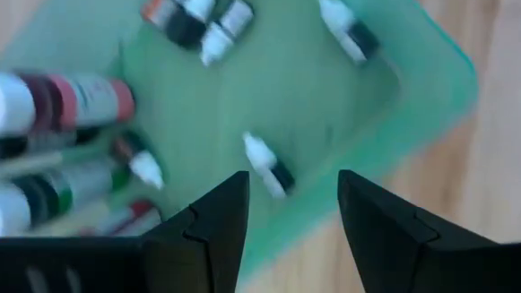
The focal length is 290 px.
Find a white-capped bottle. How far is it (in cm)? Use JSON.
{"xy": [276, 176], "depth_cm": 19.5}
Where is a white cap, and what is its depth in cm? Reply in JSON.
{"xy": [198, 4], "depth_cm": 18.9}
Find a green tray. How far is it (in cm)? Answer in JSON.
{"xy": [343, 116], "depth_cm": 20.1}
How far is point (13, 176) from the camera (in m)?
0.16
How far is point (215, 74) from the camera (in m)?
0.21
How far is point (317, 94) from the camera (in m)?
0.20
